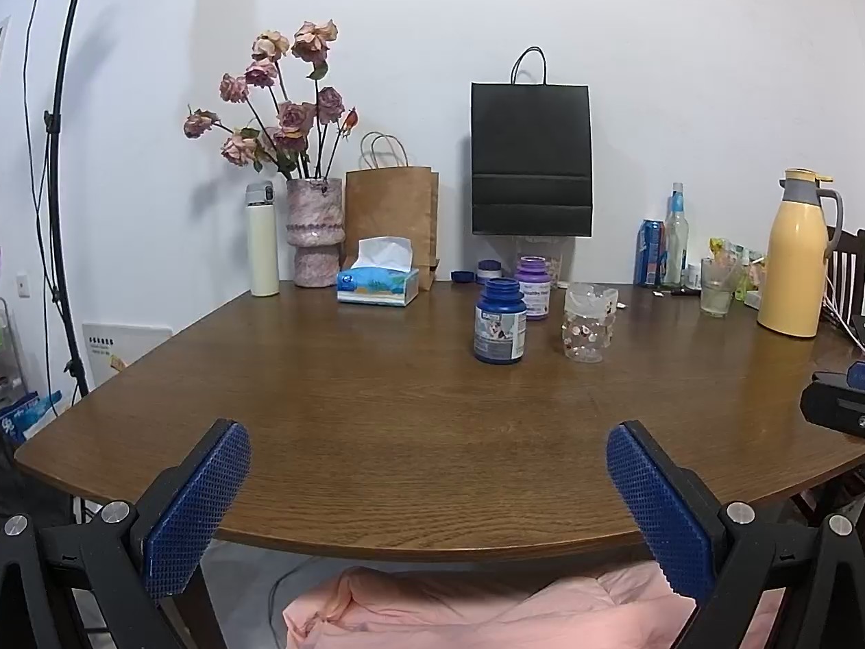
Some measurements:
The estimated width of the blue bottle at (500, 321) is 6 cm.
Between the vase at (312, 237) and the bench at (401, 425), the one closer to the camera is the bench.
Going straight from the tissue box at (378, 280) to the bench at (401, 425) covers 41 cm.
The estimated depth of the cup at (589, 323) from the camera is 49 cm.
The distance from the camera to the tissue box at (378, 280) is 75 cm.
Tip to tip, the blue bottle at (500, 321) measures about 10 cm.
